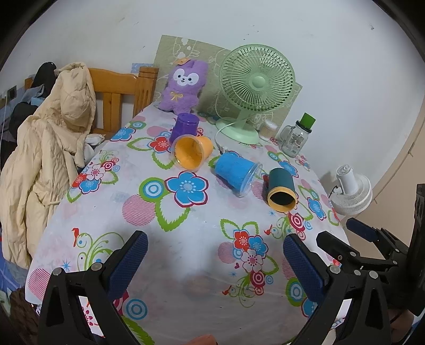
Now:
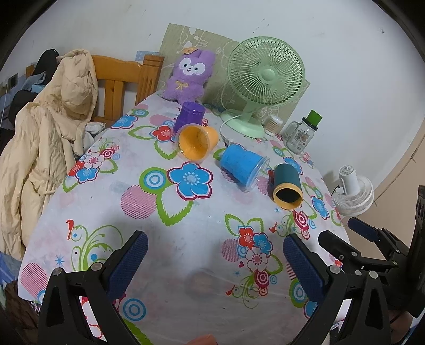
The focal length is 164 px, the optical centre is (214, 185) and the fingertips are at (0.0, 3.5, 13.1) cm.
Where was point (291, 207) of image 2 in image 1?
[286, 209]
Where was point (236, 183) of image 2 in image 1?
[231, 189]
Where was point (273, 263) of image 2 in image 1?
[268, 264]
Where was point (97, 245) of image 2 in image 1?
[101, 250]
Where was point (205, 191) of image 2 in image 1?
[201, 198]
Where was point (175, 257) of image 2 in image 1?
[173, 260]
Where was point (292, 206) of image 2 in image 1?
[286, 209]
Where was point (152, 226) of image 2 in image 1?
[152, 232]
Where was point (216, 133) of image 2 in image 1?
[211, 141]
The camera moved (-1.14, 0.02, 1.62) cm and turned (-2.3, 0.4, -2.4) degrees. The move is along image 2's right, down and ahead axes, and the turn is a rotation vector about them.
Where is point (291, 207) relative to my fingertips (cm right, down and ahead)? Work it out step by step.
Same point in image 1: (286, 209)
Lens distortion: small
Corrected for the turn = (286, 209) rotated by (2.3, -0.4, 2.4) degrees = (283, 205)
Parallax in x = 283 - 291 = -8 px, too small to triangulate
Estimated depth ~ 33.2 cm
Right of the camera ~ 17.1 cm
Down from the camera ~ 4.9 cm
From the fingertips = (right, down, depth) - fingertips = (17.1, 4.9, 33.2) - (0.0, 3.5, 13.1) = (17.1, 1.4, 20.1) cm
Would closing now pinch that exact spot? no
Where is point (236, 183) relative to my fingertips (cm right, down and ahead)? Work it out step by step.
Same point in image 1: (231, 189)
Lens distortion: small
Corrected for the turn = (231, 189) rotated by (2.3, -0.4, 2.4) degrees = (230, 183)
Parallax in x = 230 - 236 = -6 px, too small to triangulate
Estimated depth ~ 33.2 cm
Right of the camera = (x - centre x) * depth / focal length = (236 - 214) * 33.2 / 164 = 4.5 cm
Down from the camera = (y - centre y) * depth / focal length = (183 - 185) * 33.2 / 164 = -0.4 cm
From the fingertips = (right, down, depth) - fingertips = (4.5, -0.4, 33.2) - (0.0, 3.5, 13.1) = (4.5, -3.9, 20.1) cm
Would closing now pinch that exact spot? no
